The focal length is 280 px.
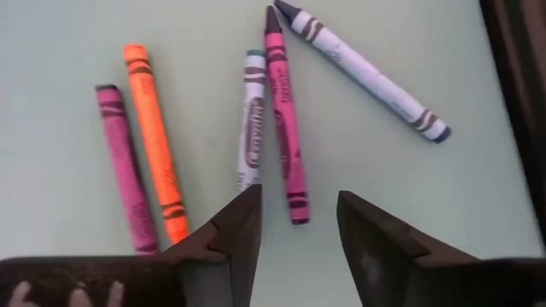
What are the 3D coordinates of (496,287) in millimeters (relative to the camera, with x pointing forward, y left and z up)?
(39, -32, -19)

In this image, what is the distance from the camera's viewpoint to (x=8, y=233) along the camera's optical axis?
4.36 inches

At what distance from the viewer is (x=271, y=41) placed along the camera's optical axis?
0.366 feet

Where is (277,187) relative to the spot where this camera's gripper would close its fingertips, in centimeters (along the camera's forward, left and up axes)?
(0.4, 1.0, 0.5)

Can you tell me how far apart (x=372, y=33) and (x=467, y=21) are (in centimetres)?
4.4

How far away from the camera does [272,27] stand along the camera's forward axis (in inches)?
4.41

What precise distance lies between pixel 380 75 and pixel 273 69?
0.044 meters

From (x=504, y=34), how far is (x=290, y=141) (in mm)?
104

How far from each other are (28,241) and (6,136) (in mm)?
45

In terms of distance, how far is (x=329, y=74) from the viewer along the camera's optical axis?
0.118 m

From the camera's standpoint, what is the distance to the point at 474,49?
12.0 cm

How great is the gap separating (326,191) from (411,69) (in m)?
0.065

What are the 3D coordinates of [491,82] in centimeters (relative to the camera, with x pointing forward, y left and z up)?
(11.9, -9.4, 3.2)

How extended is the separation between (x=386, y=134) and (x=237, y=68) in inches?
2.74

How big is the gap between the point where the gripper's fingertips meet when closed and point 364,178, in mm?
28

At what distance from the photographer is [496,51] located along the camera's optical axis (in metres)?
0.119

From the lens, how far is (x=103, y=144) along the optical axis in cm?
11.5

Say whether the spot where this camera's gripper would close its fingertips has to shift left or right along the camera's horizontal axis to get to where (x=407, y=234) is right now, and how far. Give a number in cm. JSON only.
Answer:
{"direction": "right", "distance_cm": 2.2}

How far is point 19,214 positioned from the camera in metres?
0.111

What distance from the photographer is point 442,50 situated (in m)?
0.120

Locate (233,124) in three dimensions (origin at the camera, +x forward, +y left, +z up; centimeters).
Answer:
(11.5, 1.8, 1.2)

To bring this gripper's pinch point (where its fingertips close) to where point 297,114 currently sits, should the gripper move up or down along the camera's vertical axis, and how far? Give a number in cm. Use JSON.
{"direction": "up", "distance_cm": 3.5}
